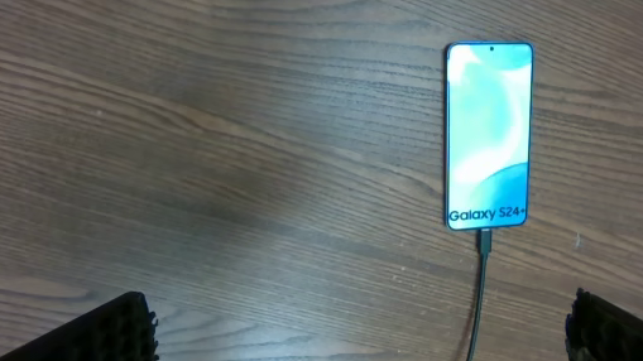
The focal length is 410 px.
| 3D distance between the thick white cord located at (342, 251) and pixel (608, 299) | Not in frame |
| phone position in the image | (489, 135) |
